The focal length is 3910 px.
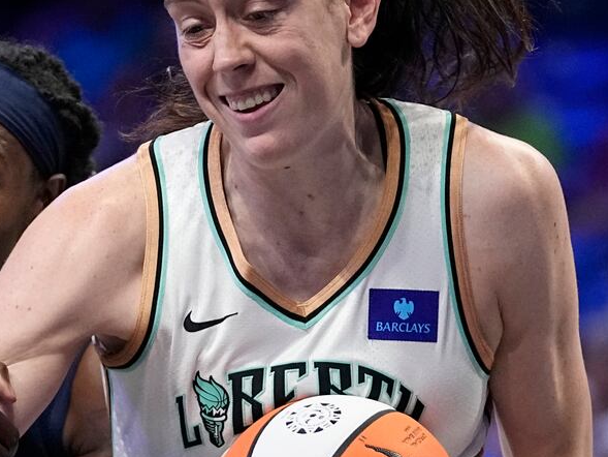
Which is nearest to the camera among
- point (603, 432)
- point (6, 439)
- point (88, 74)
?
point (6, 439)

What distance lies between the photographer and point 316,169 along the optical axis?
16.5 feet

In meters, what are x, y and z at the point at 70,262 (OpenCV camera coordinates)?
(-0.29, 0.04, 4.87)

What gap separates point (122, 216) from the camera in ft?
16.4

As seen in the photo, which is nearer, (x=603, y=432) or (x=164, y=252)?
(x=164, y=252)

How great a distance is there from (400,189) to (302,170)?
14cm

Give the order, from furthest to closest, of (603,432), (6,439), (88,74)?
(88,74), (603,432), (6,439)

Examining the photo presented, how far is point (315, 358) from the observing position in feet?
16.2

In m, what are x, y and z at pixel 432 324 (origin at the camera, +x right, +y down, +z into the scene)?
(0.16, 0.12, 4.95)

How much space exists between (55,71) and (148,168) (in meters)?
1.00

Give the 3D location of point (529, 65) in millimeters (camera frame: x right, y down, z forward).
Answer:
(1094, -790, 19060)

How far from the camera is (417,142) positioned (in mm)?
5152

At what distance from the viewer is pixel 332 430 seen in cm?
460

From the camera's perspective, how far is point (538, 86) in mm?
18934

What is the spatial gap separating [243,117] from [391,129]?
45cm

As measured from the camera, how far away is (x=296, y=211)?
16.6 feet

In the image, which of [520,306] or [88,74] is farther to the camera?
[88,74]

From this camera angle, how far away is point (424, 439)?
15.4 feet

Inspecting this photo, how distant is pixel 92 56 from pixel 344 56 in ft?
47.9

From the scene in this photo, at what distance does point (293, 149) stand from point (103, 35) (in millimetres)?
14853

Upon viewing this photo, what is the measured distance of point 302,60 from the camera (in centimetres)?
479

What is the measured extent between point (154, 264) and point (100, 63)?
14452 mm
